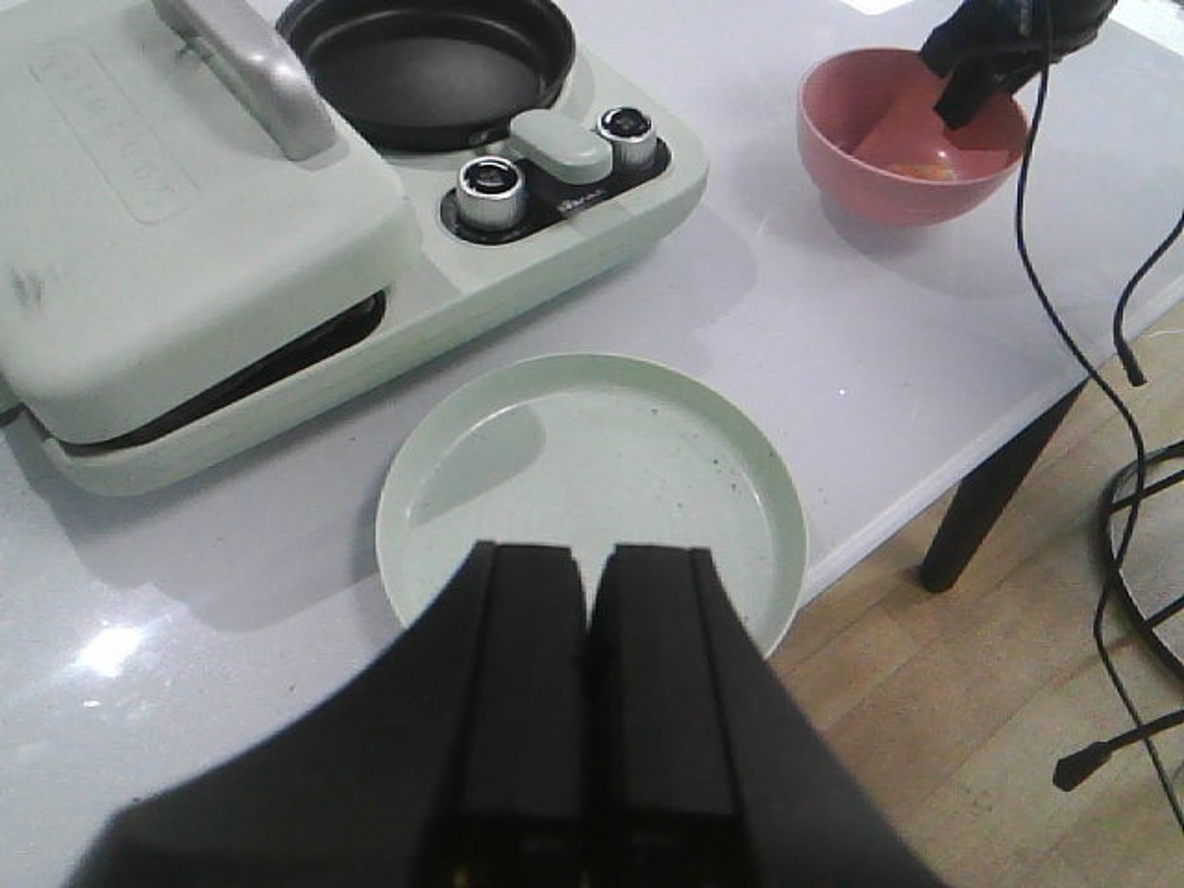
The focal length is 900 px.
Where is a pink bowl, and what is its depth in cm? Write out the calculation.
Pixel: (881, 176)
Edges: (800, 92), (997, 185)
Apparent span = sqrt((997 - 800)^2 + (185 - 92)^2) = 218 px
Actual span: about 12.5 cm
Depth = focal length * actual span / apparent span = 900 * 12.5 / 218 = 51.6 cm
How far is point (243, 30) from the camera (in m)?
0.361
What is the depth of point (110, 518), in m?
0.397
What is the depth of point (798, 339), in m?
0.493
